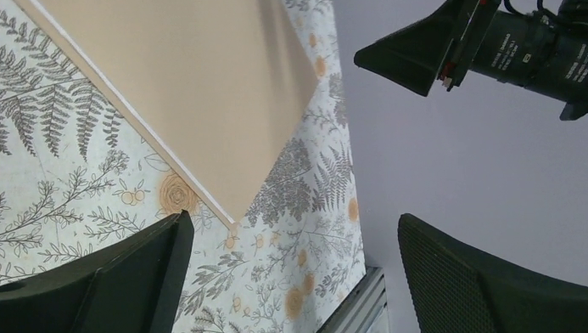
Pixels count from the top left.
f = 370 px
Under 300 millimetres from the camera, the spot at (256,239)?
Answer: No.
Camera-wise, the spot at (29,115) or the spot at (390,27), which is closer?
Answer: The spot at (29,115).
For my depth test, please say which of the spot at (538,111) and the spot at (94,130) is the farther object.
Answer: The spot at (538,111).
